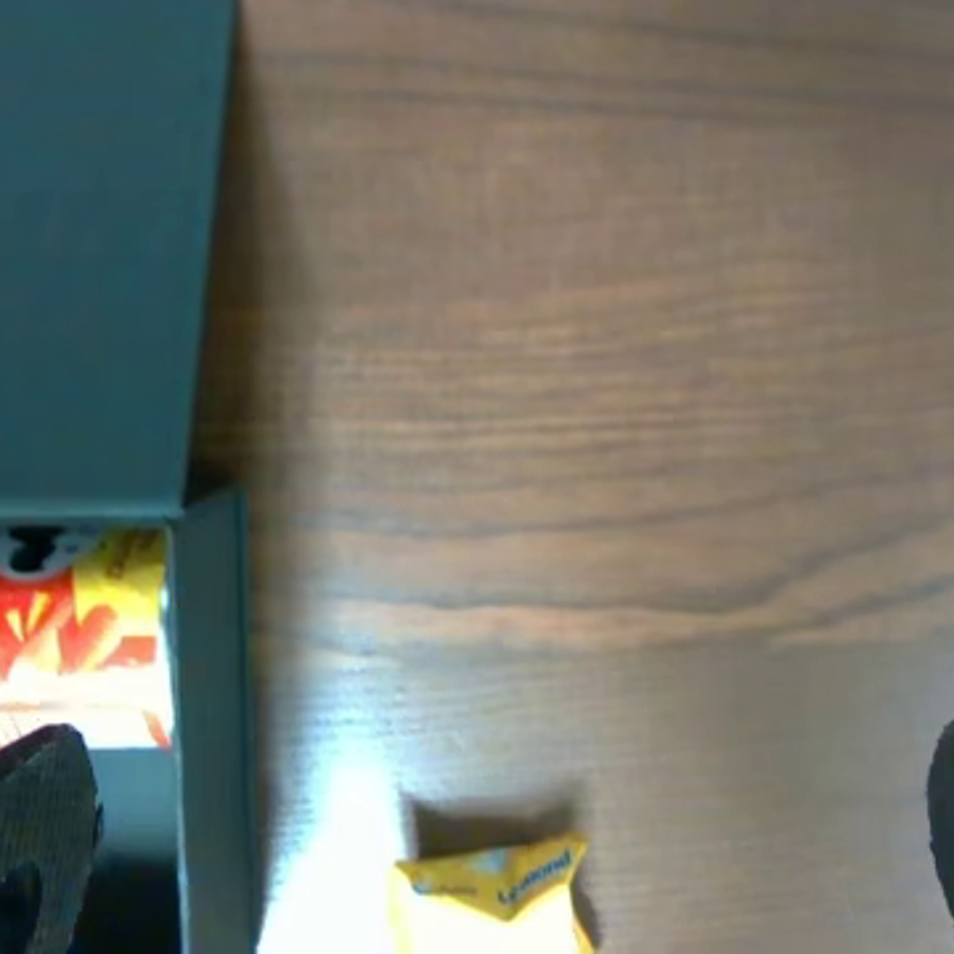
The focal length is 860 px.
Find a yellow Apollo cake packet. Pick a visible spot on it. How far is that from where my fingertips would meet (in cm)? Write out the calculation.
Where the fingertips would meet: pixel (496, 788), depth ≈ 9.5 cm
Yellow Apollo cake packet: pixel (480, 902), depth ≈ 29.6 cm
Ahead = object depth − fingertip depth = 29.6 − 9.5 = 20.1 cm
Right of the fingertips ≈ -0.6 cm
Down from the fingertips ≈ 11.4 cm
Straight-line distance = √(ahead² + right² + down²) = √(20.1² + (-0.6)² + 11.4²) = 23.1 cm
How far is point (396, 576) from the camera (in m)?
0.31
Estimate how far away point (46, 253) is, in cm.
23.9
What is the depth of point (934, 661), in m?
0.33
